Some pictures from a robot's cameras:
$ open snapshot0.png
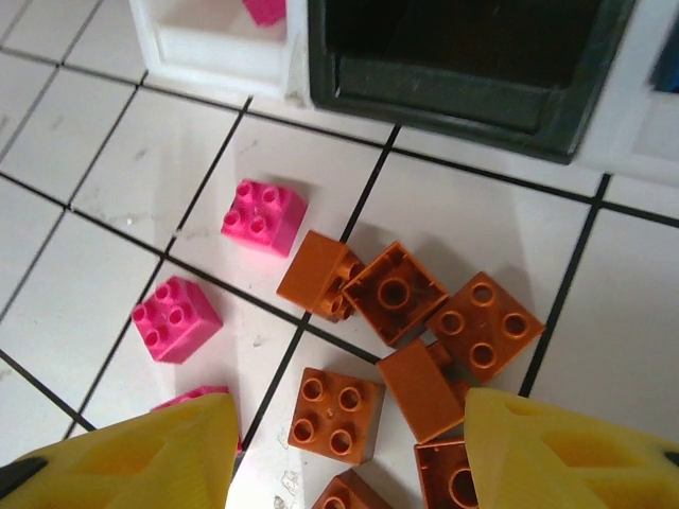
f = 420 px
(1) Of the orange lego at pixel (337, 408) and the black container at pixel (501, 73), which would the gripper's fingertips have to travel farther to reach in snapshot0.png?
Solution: the black container
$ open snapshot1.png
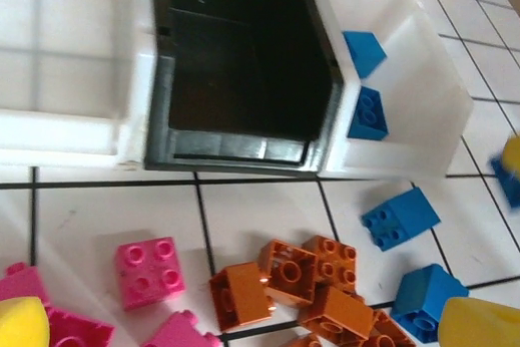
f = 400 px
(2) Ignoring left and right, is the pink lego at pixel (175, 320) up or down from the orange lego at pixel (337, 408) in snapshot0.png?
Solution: up
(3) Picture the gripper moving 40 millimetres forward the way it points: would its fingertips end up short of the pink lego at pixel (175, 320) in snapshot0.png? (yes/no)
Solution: yes
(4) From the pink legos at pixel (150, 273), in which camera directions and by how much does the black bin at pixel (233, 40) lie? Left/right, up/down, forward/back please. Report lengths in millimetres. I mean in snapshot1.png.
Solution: right by 43 millimetres, up by 169 millimetres, forward by 136 millimetres
